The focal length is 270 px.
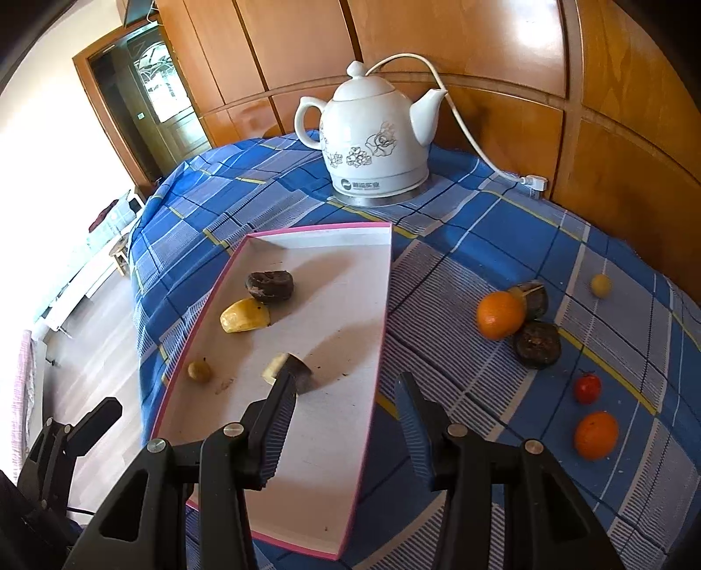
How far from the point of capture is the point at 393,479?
0.524ft

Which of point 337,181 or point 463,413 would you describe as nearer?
point 463,413

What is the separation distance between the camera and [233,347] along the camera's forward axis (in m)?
0.255

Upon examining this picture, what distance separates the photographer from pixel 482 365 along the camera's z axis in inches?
7.75

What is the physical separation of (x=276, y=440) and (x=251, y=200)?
435 mm

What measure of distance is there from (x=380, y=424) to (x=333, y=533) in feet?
0.304

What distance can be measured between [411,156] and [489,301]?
21.6 cm

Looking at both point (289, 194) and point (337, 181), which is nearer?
point (337, 181)

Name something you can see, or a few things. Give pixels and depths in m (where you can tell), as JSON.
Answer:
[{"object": "checked-cloth worktop", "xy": [483, 244], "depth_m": 0.265}, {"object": "pink-rimmed shallow cardboard tray", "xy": [385, 281]}, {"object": "round orange fruit", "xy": [500, 314], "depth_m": 0.185}]

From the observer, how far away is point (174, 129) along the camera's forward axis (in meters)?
2.801

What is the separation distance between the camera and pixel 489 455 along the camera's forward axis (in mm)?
62

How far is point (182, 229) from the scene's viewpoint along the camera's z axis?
478mm

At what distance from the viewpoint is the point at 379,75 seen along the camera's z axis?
36.6cm

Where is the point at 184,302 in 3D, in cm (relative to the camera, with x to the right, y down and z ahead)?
(-21.3, -0.5, 31.2)

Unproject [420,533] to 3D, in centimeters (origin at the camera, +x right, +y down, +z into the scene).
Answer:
(5.2, 15.6, 13.1)

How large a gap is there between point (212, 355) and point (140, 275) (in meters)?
0.331

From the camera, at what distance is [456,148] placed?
38.7 cm

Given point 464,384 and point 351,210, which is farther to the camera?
point 351,210
